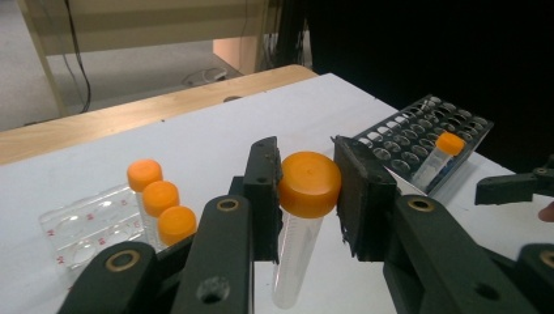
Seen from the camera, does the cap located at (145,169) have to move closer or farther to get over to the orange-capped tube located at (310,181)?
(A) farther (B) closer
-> B
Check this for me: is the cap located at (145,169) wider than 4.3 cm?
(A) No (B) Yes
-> A
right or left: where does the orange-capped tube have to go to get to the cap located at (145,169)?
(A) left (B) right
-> A
